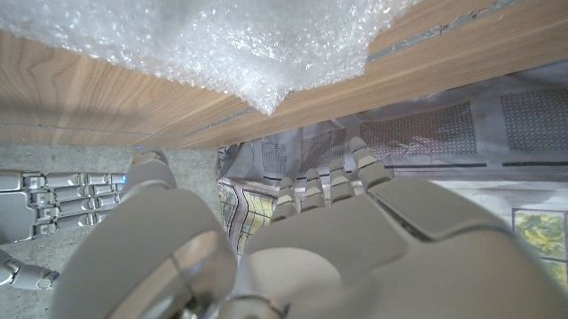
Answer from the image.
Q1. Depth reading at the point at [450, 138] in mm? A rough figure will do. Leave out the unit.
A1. 379

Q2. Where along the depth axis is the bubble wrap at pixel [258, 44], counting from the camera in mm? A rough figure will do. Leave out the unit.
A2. 183

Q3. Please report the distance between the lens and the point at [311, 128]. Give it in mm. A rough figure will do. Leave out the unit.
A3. 627

